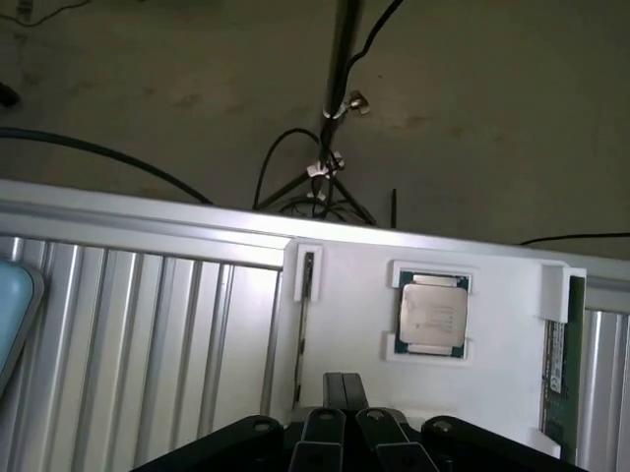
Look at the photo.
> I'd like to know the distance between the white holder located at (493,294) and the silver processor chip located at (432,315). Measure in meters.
Approx. 0.050 m.
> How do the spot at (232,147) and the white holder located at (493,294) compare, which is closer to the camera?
The white holder located at (493,294).
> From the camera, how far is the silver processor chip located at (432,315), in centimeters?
Approx. 24.6 cm.
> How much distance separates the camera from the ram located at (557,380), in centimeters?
Approx. 24.7 cm.
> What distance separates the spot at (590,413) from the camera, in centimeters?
Approx. 26.8 cm.
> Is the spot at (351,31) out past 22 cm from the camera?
Yes.
